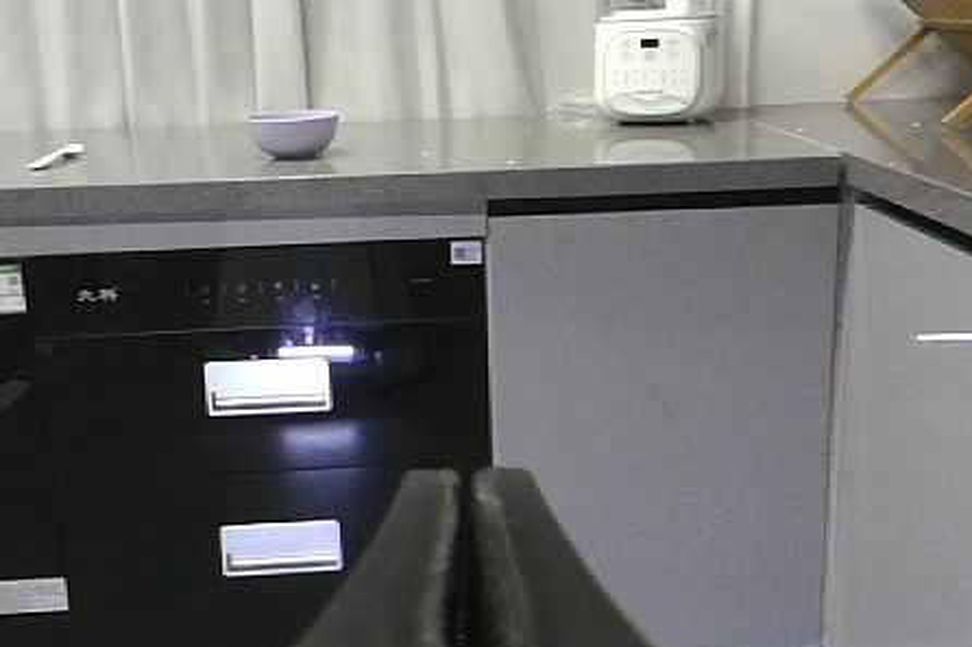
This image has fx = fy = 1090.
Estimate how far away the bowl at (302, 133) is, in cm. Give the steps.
True size: about 11.1 cm
Endpoints: (251, 133), (334, 133)
Size in the image = 334 - 251 = 83 px
Distance from the camera = focal length * true size / size in the image = 1090 * 11.1 / 83 = 145.8 cm
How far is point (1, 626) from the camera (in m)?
1.511
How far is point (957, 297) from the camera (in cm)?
111.6
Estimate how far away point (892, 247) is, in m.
1.270
